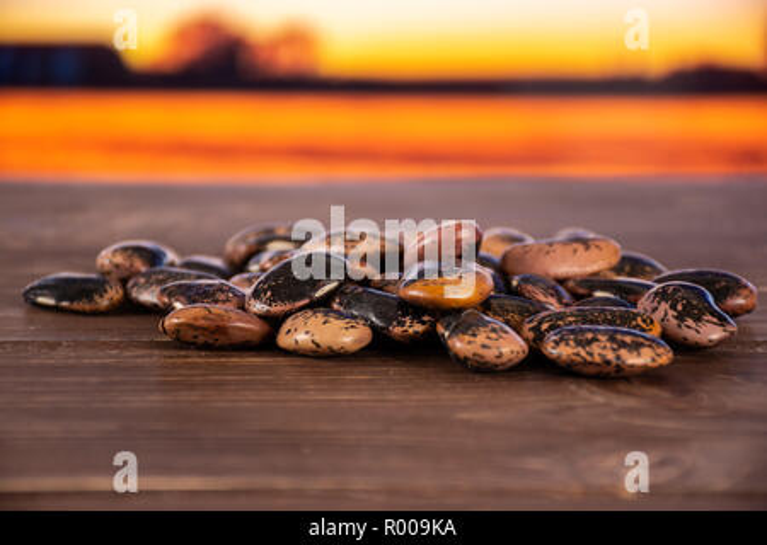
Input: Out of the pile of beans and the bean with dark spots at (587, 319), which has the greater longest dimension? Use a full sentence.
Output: Between the bean with dark spots at (587, 319) and the pile of beans, the bigger item is the pile of beans.
